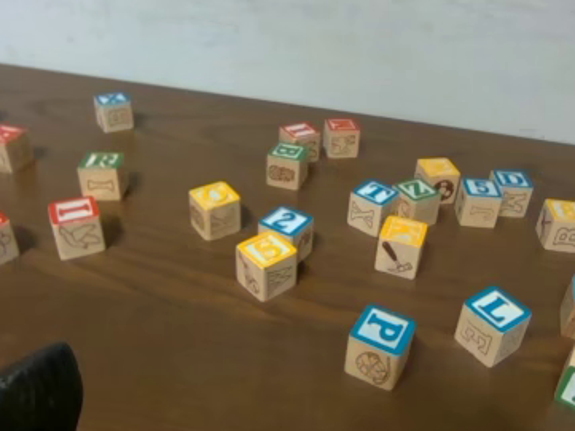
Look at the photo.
Along the line the hand is pointing, how far ahead of the fingertips does the cube seen at (381, 336) lie in mm?

Roughly 157mm.

can u tell if the cube seen at (381, 336) is left or right of gripper

Right.

